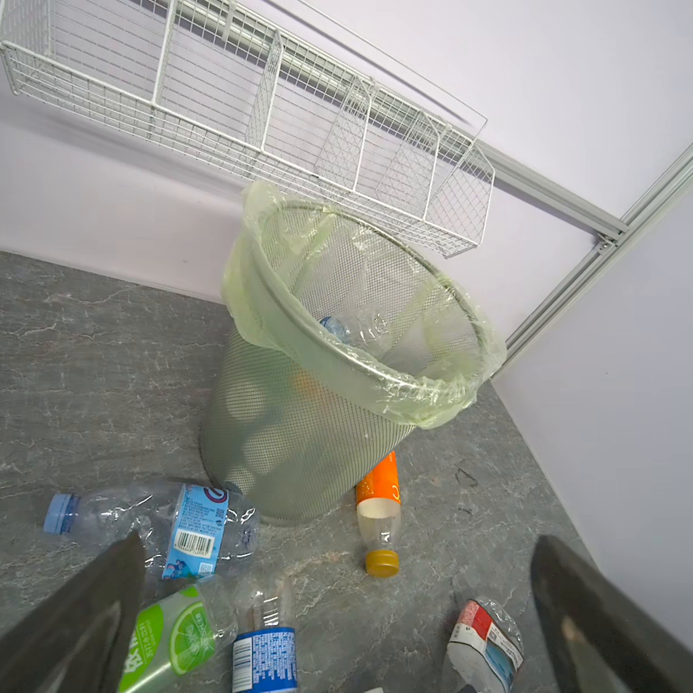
Q: Would cropping away the left half of the photo leave the green bottle at x=183, y=629 in it?
A: No.
Q: Seen by the camera, which item is not farther left, the green bottle at x=183, y=629 or the blue cap at x=63, y=503?
A: The green bottle.
Q: If pixels are streamed from the bottom row upward, does the green bottle at x=183, y=629 arrive before the blue cap at x=63, y=503?
A: Yes.
